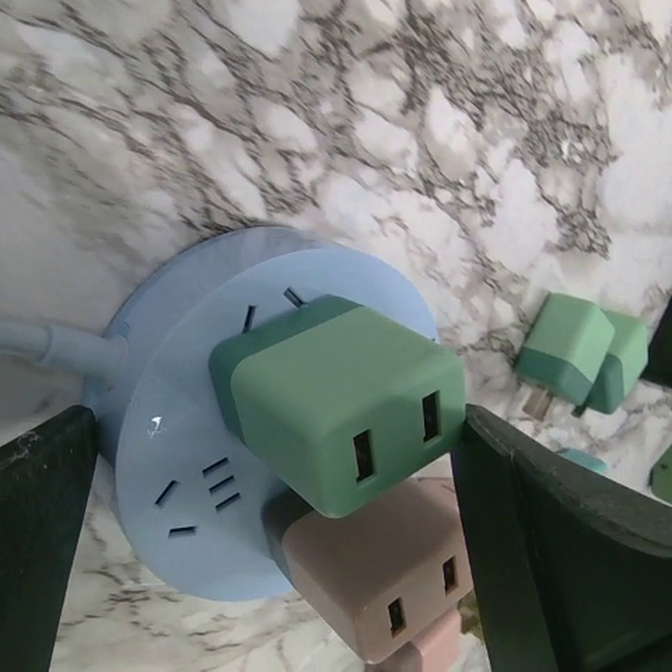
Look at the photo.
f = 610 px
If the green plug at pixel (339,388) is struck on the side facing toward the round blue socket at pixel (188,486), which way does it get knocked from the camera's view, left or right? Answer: Right.
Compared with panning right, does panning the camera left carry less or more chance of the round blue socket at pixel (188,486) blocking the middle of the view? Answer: More.
